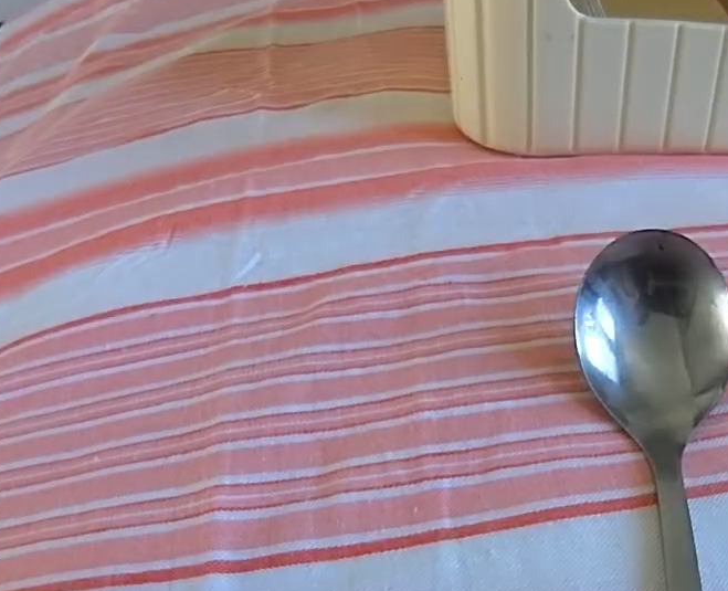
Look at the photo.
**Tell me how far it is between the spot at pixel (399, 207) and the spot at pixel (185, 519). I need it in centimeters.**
Around 10.9cm.

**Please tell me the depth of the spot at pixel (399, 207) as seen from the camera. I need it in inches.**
7.9in from the camera.

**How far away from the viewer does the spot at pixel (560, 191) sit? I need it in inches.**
It's 7.7in away.

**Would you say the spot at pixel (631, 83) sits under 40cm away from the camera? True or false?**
True.

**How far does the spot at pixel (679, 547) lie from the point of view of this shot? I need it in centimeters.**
Roughly 10.7cm from the viewpoint.

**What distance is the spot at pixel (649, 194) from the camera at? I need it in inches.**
Roughly 7.5in from the viewpoint.

